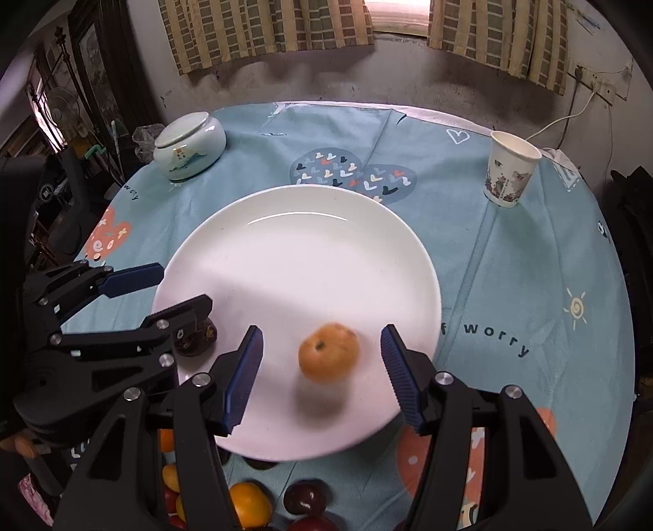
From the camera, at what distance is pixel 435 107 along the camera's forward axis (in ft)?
2.362

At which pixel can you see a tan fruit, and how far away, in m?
[329, 353], 0.162 m

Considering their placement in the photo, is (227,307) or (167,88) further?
(167,88)

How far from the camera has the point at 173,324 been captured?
0.393ft

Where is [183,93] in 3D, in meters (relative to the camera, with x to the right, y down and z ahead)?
(-0.754, -0.936, 0.951)

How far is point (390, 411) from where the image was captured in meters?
0.137

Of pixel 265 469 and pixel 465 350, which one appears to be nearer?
pixel 265 469

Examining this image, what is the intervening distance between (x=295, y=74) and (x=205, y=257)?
93.2cm

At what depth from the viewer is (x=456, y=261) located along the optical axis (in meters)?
0.225

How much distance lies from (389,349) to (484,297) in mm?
154

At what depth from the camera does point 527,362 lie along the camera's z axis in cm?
15.6

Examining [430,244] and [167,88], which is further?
[167,88]

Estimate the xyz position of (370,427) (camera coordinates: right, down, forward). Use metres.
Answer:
(0.030, 0.101, 0.132)

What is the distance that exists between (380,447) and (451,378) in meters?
0.122

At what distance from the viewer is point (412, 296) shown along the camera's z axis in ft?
0.636

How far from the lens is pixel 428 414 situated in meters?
0.063

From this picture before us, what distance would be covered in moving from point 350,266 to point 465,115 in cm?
88.0

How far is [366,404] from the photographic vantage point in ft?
0.513
